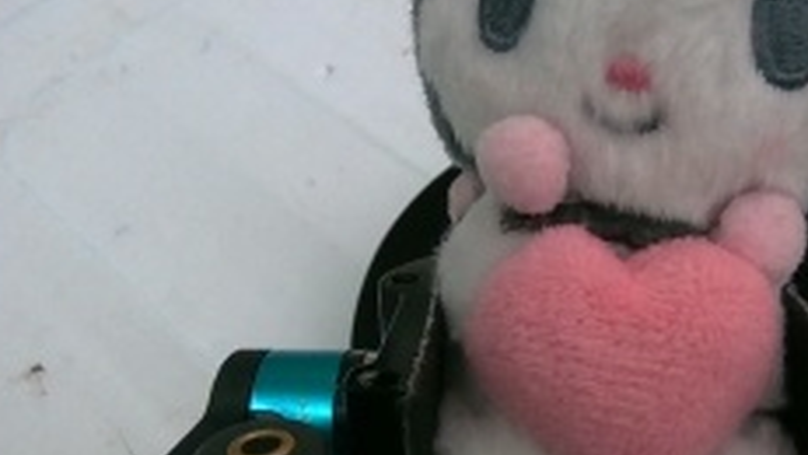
(1) Starting at the middle of the photo, does the path to the plush toy head away from or towards the right border?
Solution: towards
(2) Suppose another picture is butted against this photo's left edge. Is the plush toy nearer that shared border than the opposite edge?
Solution: no
